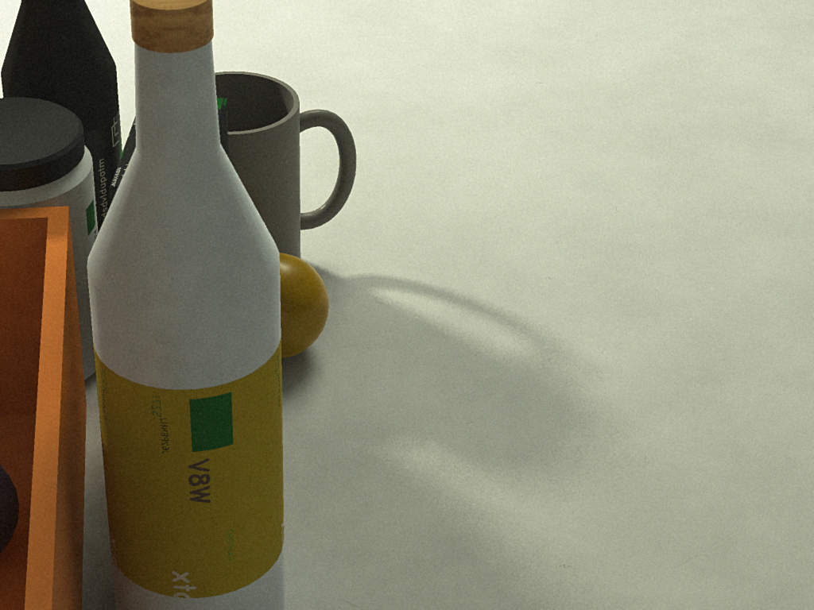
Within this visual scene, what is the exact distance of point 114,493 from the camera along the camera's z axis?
77.2 cm

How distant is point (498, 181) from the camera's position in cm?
116.2

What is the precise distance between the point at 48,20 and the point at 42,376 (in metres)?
0.239

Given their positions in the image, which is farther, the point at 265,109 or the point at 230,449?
the point at 265,109

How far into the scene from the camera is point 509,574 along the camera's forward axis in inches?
33.86

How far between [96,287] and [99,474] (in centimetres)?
21.9

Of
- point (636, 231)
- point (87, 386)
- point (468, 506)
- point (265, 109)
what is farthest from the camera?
point (636, 231)

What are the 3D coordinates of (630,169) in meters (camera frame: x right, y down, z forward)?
(0.143, -0.086, 1.179)

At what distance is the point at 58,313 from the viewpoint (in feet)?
2.680

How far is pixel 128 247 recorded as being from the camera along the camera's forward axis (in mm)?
703

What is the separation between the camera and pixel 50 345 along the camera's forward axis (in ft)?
2.612

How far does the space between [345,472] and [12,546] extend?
16.6 centimetres

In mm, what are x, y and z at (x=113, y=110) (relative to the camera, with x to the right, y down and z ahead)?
(-155, -103, 976)

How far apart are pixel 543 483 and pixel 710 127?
398 millimetres

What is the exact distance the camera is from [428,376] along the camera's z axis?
3.243 ft

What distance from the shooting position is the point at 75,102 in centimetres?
95.3

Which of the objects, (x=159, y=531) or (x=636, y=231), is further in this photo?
(x=636, y=231)
